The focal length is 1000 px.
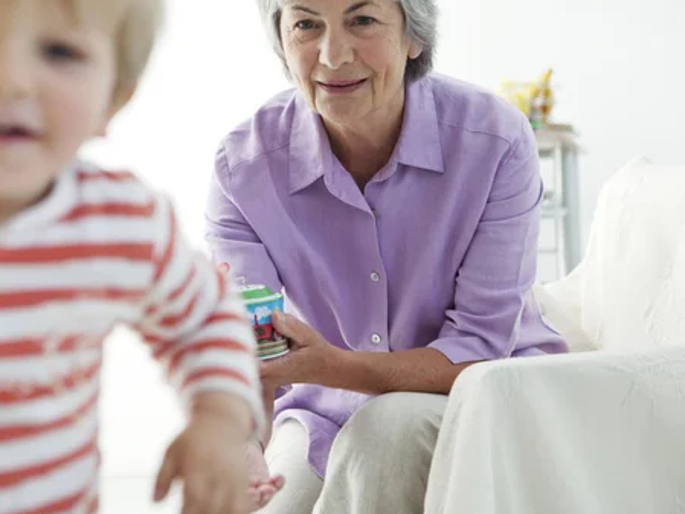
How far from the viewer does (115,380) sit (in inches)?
149

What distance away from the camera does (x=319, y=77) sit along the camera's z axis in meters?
1.43

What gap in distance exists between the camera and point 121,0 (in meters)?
0.57

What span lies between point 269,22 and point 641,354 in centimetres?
73

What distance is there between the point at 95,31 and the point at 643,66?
358 centimetres

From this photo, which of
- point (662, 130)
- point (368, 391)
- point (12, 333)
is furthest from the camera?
point (662, 130)

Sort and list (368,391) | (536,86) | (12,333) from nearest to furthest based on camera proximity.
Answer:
(12,333)
(368,391)
(536,86)

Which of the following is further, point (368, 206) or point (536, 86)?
point (536, 86)

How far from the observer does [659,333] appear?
173 cm

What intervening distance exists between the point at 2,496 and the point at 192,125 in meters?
3.41

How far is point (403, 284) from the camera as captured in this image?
1487mm

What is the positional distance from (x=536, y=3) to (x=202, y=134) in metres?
1.41

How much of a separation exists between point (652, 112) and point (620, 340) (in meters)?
2.26

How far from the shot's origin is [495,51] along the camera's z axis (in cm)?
398

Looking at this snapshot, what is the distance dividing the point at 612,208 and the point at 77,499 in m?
1.52

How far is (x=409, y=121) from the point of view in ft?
4.94

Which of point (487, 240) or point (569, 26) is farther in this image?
point (569, 26)

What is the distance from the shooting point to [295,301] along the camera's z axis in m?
1.53

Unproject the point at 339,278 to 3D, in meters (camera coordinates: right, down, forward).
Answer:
(0.00, 0.03, 1.50)

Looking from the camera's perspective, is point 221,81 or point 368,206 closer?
point 368,206

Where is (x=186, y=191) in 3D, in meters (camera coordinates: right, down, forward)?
(-0.59, -0.25, 3.82)

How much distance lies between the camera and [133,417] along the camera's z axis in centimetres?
370

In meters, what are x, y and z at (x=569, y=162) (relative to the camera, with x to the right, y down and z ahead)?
(0.74, -0.31, 3.23)
